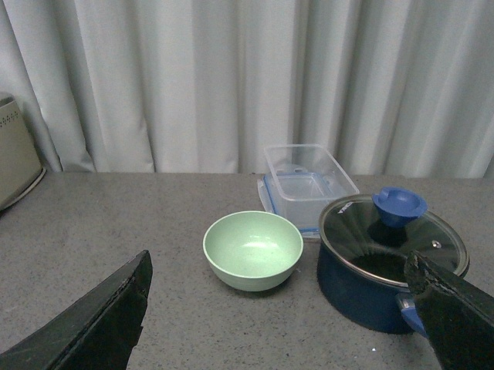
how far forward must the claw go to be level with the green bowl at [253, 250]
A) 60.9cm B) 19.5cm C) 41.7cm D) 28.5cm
D) 28.5cm
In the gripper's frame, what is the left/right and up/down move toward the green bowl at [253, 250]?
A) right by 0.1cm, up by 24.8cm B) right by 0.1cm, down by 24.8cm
B) right by 0.1cm, down by 24.8cm
